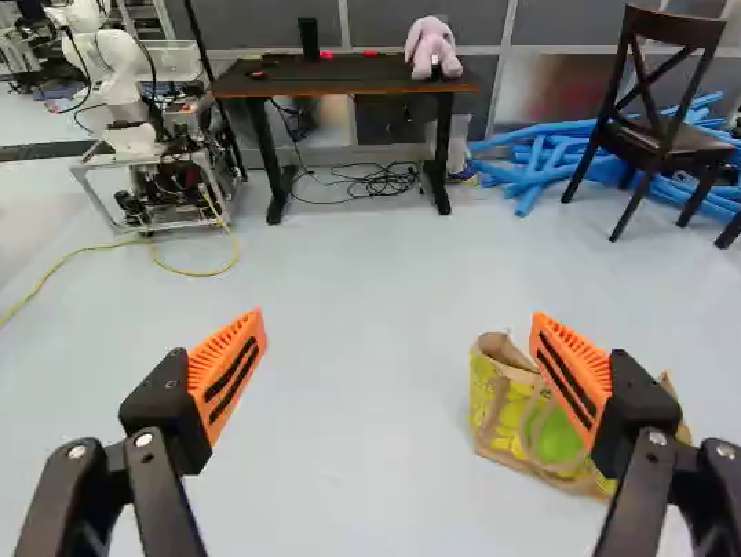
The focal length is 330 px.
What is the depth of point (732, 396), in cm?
100.6
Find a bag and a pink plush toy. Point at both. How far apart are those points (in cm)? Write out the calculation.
Bag: pixel (500, 417), depth ≈ 84.0 cm
Pink plush toy: pixel (431, 46), depth ≈ 128.5 cm
Gap across the image ≈ 123.6 cm
Depth gap = 128.5 - 84.0 = 44.5 cm
Straight-line distance = √(gap across the image² + depth gap²) = √(123.6² + 44.5²) = 131.4 cm
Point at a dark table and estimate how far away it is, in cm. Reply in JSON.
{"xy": [331, 79], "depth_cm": 134.5}
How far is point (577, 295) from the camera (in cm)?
131.9
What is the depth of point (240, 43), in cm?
172.0
